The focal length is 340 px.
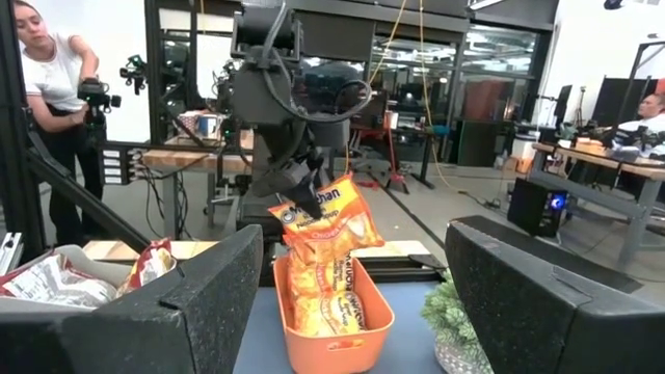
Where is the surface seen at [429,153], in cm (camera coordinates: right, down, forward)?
(141.6, -44.1, 483.2)

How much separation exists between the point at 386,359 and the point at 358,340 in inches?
3.73

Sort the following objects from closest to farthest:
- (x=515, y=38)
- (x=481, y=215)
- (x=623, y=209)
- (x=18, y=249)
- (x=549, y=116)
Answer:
(x=18, y=249), (x=623, y=209), (x=481, y=215), (x=549, y=116), (x=515, y=38)

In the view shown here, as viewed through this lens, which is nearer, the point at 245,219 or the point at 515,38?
the point at 245,219

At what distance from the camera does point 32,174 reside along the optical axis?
50.2cm

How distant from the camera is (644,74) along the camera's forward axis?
124.14 inches

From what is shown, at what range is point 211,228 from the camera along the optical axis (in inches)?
96.82

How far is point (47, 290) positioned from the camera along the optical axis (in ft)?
1.514

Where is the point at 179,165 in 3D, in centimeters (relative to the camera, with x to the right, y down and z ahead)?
(-69.3, -8.4, 154.8)

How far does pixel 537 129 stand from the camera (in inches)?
148.39

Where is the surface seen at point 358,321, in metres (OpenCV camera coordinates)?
(0.041, 0.196, 0.481)

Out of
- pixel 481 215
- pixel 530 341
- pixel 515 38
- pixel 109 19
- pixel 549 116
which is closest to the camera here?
pixel 530 341

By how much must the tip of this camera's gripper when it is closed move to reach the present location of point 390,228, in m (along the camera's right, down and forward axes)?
(0.531, 0.380, 2.966)

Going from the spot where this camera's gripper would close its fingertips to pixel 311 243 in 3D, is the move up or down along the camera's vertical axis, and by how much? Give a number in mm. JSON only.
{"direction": "down", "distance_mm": 67}

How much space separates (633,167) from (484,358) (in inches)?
117.94

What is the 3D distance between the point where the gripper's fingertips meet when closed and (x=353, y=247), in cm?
38.1

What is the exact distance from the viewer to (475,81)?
482.4 cm

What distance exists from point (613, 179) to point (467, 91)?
2416 millimetres

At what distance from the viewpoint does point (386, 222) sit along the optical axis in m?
3.182

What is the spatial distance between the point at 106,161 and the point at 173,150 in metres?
0.308

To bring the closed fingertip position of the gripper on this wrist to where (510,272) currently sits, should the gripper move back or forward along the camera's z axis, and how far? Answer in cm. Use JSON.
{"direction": "back", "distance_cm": 3.4}

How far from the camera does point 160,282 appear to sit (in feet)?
0.227

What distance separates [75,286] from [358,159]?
4468 millimetres

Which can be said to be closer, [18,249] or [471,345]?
[471,345]

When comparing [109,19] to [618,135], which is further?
[618,135]

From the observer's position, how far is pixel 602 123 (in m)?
3.565

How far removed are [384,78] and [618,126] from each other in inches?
102.02
